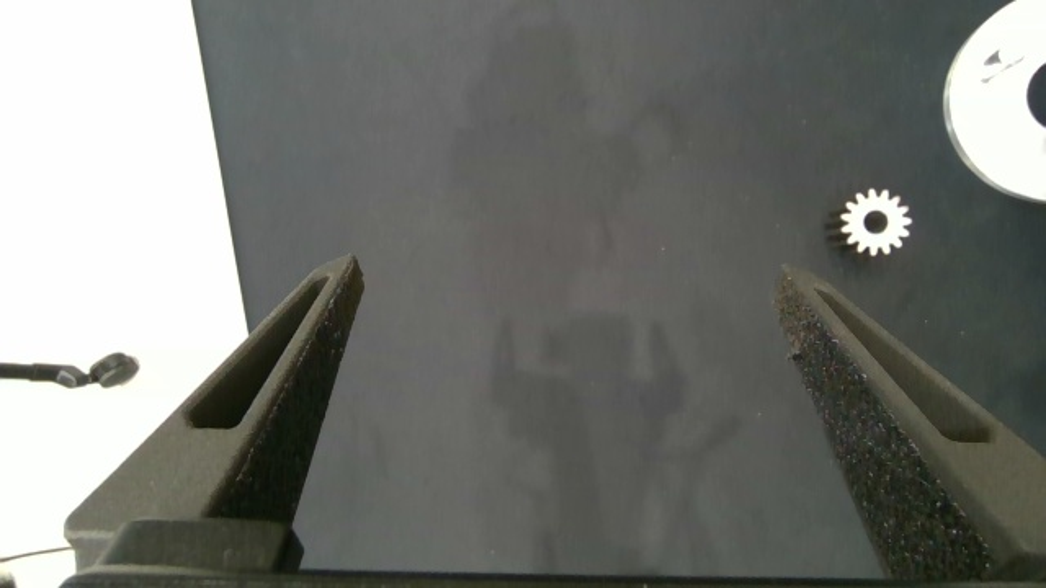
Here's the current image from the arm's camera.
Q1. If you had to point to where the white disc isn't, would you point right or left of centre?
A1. left

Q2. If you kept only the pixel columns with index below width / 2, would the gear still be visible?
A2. no

